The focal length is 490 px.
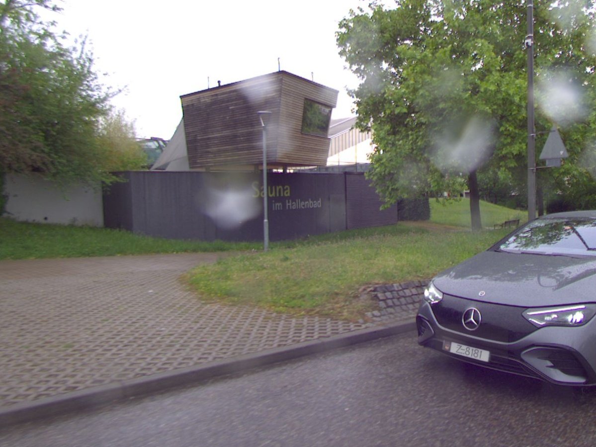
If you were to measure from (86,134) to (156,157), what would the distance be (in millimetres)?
4468

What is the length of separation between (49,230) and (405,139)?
12.5 meters

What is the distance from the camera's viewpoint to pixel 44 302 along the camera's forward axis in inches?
301

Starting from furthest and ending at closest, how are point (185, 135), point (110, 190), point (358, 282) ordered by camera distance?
point (185, 135) → point (110, 190) → point (358, 282)

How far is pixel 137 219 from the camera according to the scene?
19.7m

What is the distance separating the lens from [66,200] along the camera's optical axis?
2031cm

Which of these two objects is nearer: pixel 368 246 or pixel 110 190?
pixel 368 246

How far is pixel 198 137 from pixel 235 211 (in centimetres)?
453

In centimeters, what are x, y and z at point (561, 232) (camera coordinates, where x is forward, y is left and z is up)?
(603, -341, -12)

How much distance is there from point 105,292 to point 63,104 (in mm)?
11119

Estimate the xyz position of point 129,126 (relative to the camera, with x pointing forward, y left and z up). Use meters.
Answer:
(23.64, 7.61, 4.31)

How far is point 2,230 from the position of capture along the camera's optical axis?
16.5 metres

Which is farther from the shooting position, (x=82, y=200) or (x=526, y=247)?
(x=82, y=200)

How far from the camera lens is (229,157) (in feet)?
75.9

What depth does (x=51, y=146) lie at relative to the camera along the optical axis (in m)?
19.6

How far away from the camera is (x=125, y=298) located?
7.94m

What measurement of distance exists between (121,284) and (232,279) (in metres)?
2.07

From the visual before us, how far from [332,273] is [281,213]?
674 inches

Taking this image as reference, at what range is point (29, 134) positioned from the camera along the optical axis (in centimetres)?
1571

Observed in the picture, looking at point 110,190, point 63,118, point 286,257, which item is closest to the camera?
point 286,257

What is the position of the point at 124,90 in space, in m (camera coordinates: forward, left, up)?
(19.43, 6.46, 4.85)

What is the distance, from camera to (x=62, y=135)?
67.8 ft

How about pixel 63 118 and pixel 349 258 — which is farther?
pixel 63 118
